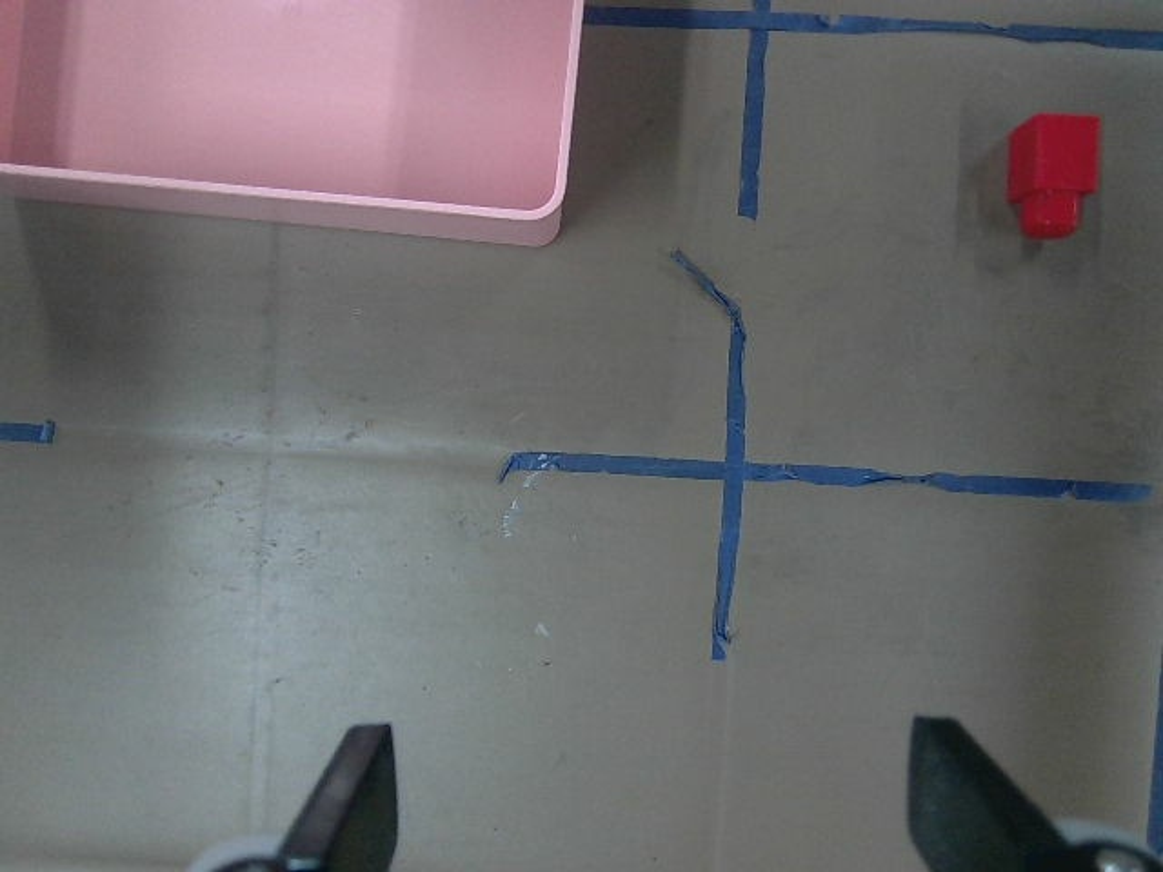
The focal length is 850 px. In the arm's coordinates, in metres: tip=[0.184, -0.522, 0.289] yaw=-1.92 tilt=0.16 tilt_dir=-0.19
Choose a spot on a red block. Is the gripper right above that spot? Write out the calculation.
Red block: pixel (1051, 146)
Where the gripper would land: (625, 569)
Error right in the picture ≈ 0.213 m
Error up in the picture ≈ 0.206 m
Picture right, in the arm's axes = (cos(yaw), sin(yaw)) = (cos(-1.92), sin(-1.92)) = (-0.342, -0.940)
Picture up, in the arm's axes = (-sin(yaw), cos(yaw)) = (0.940, -0.342)
Move = error right × picture right + error up × picture up = 0.213 × (-0.342, -0.940) + 0.206 × (0.940, -0.342) = (0.121, -0.271) m
New position = tip + move = (0.184, -0.522) + (0.121, -0.271) = (0.305, -0.793) m
Length of the move = √(0.121² + (-0.271)²) = 0.297 m
Lined up (within 0.02 m)? 0.297 ≥ 0.02, so no
